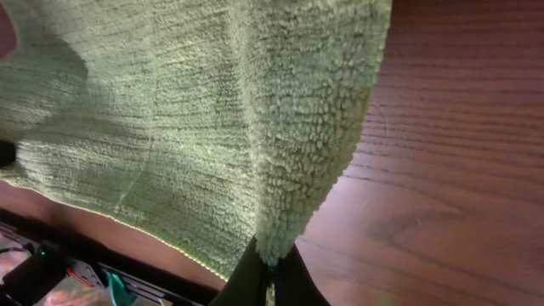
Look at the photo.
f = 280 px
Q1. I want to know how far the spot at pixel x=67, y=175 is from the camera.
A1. about 207mm

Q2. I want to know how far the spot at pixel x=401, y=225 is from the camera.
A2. about 187mm

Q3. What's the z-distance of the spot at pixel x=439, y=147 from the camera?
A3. about 151mm

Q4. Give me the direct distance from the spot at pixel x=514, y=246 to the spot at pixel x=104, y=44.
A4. about 299mm

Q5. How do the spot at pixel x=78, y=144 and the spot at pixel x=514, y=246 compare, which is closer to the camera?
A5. the spot at pixel x=514, y=246

